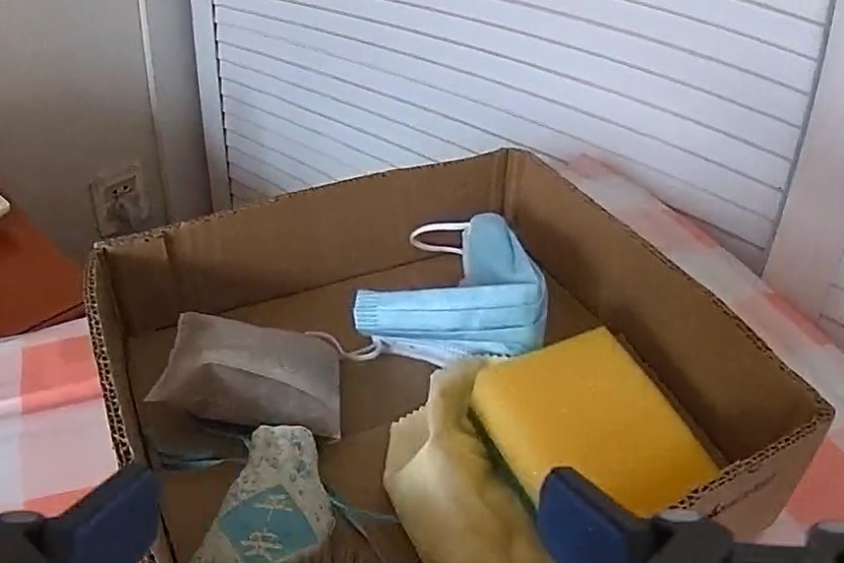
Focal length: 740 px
**Drawing a vertical divider line midway between the light-blue face mask and the grey fabric pouch, which side of it is the grey fabric pouch on, left or right?**
Left

**Hooking the brown cardboard box near (289, 262) and towing it leftward across the picture would take it which way, away from the centre or toward the centre?**
Away from the centre

**If the photo were cut vertically halfway between the yellow sponge block near (579, 405) and the grey fabric pouch, would the grey fabric pouch be on the left or right piece?**
Left

**In a left-right mirrored copy of this photo, which side shows the yellow sponge block near (579, 405), left or right?**
Left

**After spinning the image a half circle, would the brown cardboard box near (289, 262) lie left or right of centre?**
Right

